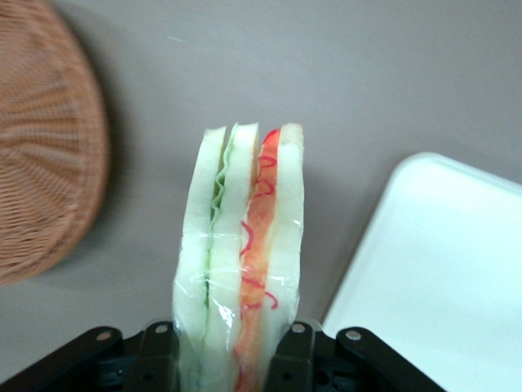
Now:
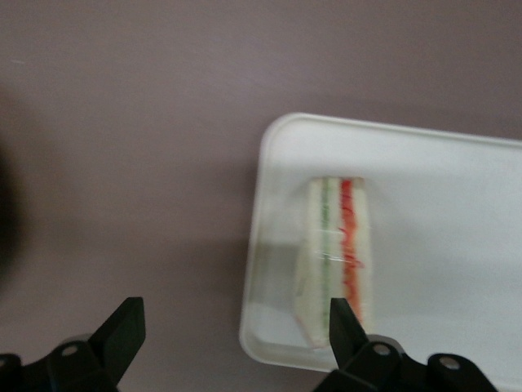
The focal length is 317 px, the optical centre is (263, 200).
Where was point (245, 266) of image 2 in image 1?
[339, 283]
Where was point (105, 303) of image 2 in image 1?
hidden
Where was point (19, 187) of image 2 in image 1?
[145, 159]
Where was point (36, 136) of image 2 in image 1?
[178, 116]
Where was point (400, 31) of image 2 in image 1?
out of view
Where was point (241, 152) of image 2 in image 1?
[372, 179]
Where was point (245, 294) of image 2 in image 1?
[332, 308]
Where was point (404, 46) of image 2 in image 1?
out of view
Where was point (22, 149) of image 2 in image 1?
[160, 124]
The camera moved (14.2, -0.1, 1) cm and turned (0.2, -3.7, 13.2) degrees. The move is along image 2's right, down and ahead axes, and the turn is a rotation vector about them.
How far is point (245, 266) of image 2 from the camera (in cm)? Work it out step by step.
In image 1: (339, 283)
Lens distortion: small
With the camera's turn undone = (339, 283) rotated by (-0.2, 3.7, -13.2) degrees = (378, 263)
Shift in x = 378 − 245 = 133 px
Pixels from centre = 378 − 263 = 115 px
Depth = (focal length × move right − pixels from centre × move ahead) / shift = (317 × 14.2 − 115 × 1) / 133 = (4501.4 − 115) / 133 = 4386.4 / 133 = 33.0 cm
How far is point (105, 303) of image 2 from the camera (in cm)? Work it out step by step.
In image 1: hidden, so can't triangulate
Estimated depth ≈ 34.8 cm
